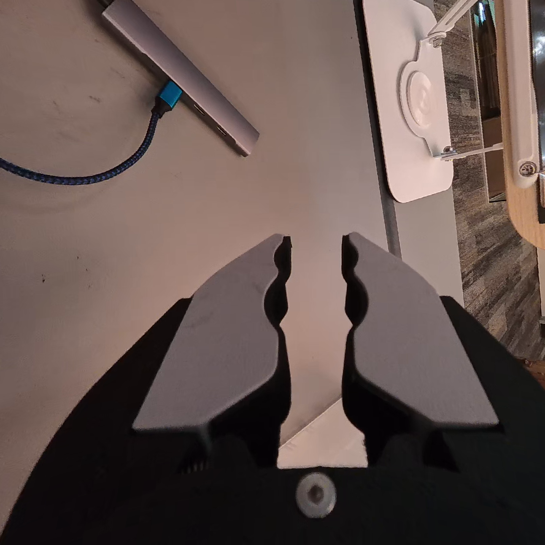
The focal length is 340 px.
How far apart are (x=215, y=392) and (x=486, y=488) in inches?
1.99

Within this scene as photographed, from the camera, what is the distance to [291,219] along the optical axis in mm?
276

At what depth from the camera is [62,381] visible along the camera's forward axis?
0.633ft

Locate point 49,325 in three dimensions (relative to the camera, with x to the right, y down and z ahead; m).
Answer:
(-0.107, 0.026, 0.188)

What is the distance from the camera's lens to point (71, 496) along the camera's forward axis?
0.198 feet

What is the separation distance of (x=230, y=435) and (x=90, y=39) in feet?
0.71

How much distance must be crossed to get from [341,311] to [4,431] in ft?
0.77

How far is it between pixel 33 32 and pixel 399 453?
23.2 centimetres

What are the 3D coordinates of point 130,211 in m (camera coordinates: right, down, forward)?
(-0.078, -0.035, 0.206)

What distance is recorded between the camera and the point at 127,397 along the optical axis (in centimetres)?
7.5

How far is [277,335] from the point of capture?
0.08 metres

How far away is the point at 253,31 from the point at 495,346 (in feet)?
0.88

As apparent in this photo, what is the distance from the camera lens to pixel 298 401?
0.29 metres

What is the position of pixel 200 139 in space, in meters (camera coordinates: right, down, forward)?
(-0.044, -0.087, 0.228)

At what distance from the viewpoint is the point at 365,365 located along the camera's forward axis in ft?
0.24

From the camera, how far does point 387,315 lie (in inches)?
3.38

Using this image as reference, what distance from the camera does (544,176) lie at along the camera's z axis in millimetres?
237
